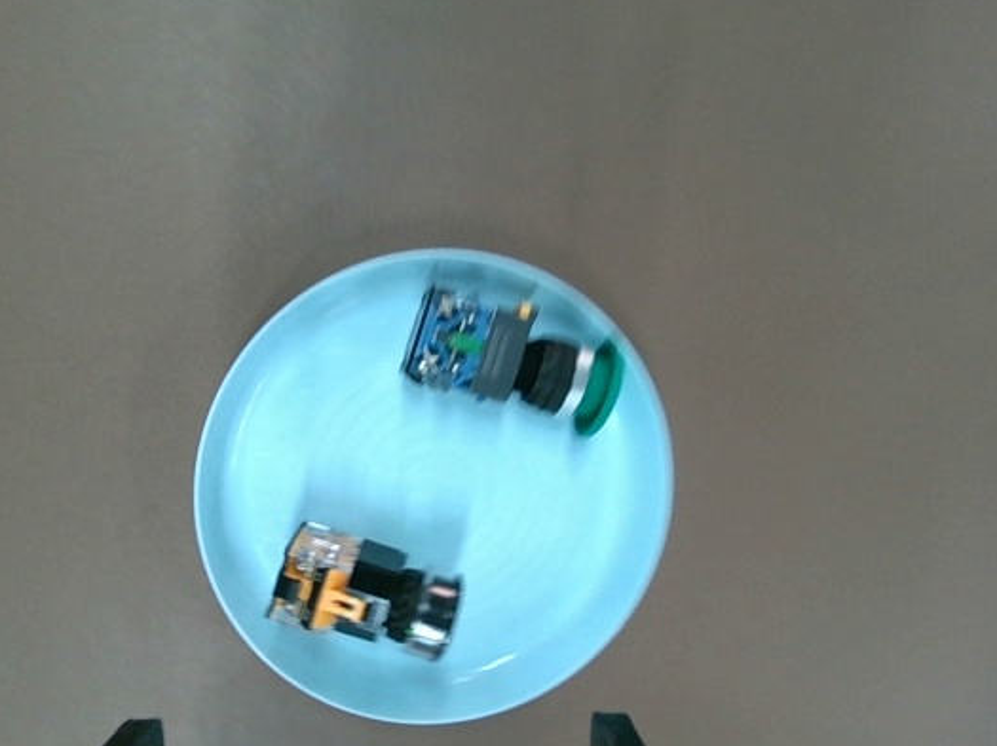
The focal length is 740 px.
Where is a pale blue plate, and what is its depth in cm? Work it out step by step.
Pixel: (549, 517)
Edge pixels: (196, 485), (671, 485)
Size in pixels = 671 - 196 = 475 px
Actual size ~ 18.4 cm
Depth = focal length * actual size / size in pixels = 740 * 18.4 / 475 = 28.7 cm
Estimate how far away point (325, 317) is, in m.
0.275
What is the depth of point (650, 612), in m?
0.321
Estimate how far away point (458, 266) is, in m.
0.270
